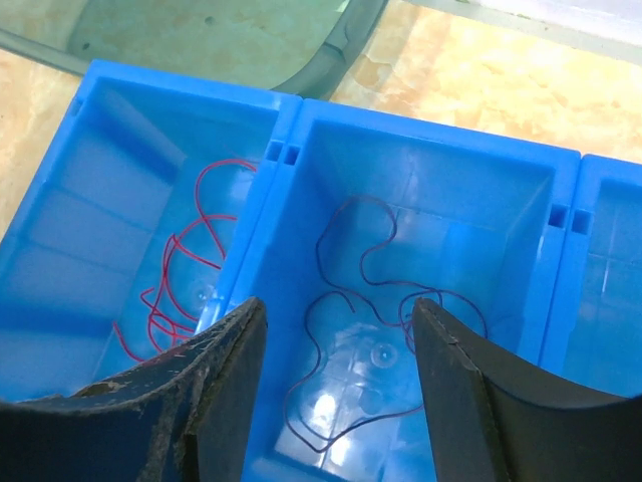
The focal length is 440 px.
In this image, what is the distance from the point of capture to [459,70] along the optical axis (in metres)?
0.36

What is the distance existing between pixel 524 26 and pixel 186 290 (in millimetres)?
364

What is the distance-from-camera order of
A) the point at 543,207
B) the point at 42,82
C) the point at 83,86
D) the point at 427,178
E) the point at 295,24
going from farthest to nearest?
1. the point at 42,82
2. the point at 295,24
3. the point at 83,86
4. the point at 427,178
5. the point at 543,207

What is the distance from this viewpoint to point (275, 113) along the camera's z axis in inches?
10.11

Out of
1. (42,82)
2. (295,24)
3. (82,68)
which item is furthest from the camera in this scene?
(42,82)

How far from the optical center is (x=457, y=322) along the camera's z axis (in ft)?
0.37

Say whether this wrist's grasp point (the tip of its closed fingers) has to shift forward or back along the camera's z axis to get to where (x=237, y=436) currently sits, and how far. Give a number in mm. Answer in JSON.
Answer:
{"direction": "back", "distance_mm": 40}

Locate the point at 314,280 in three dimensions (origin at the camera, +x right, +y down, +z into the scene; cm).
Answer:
(-0.4, 2.9, 32.5)

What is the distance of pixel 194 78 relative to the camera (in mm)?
274

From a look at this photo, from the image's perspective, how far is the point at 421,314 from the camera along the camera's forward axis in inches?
4.96

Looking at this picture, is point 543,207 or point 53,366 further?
point 53,366

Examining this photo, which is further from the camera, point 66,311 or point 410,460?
point 66,311

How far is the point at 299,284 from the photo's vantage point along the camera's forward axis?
296mm

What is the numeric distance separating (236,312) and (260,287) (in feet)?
0.36

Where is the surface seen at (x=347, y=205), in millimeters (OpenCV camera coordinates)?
(21, -27, 333)

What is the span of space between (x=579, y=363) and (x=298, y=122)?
0.24m

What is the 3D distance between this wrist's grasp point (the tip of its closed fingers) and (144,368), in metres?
0.07

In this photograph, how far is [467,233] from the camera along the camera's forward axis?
0.31 m

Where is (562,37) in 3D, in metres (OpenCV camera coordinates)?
(0.206, -0.174, 0.354)

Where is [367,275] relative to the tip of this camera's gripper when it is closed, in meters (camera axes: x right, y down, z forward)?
(0.028, 0.004, 0.175)

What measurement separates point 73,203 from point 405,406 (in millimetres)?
263

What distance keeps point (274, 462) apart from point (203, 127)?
23.9cm

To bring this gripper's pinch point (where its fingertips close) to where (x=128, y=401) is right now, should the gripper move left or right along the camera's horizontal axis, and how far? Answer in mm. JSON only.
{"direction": "left", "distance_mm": 35}

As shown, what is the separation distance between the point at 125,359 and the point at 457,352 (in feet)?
1.07

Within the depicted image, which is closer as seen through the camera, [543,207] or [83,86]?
[543,207]

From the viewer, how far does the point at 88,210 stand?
0.31 meters

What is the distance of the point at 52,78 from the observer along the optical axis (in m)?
0.46
